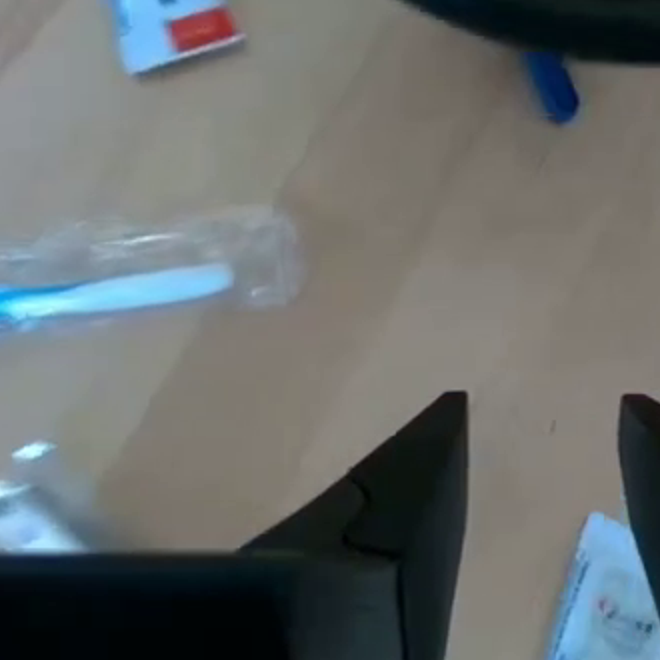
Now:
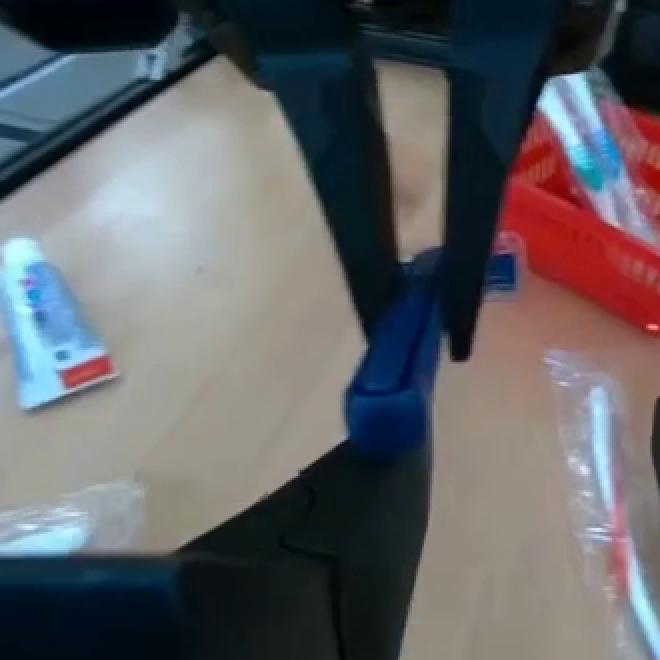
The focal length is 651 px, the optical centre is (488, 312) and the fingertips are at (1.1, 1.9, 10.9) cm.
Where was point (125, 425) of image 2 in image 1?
[260, 113]
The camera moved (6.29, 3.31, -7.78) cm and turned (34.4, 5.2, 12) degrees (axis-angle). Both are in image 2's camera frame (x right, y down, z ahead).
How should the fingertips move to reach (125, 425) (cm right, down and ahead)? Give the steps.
Match in image 1: (260, 113)
Lens distortion: small
With the camera's turn undone = (260, 113) rotated by (-34.4, -5.2, -12) degrees = (188, 577)
Shift in y = 577 − 425 = 152 px
Pixels from centre = 577 − 312 = 265 px
Depth = (focal length × move down − pixels from centre × move ahead) / shift = (651 × 3.31 − 265 × (-7.78)) / 152 = (2154.81 − (-2061.7)) / 152 = 4216.51 / 152 = 27.7 cm
Right of the camera ≈ -15.6 cm
Down from the camera ≈ 4.8 cm
Offset = (right, down, depth) − fingertips = (-15.6, 4.8, 27.7) − (1.1, 1.9, 10.9) = (-16.7, 2.9, 16.8) cm
If I closed now, would that point be between the fingertips? no
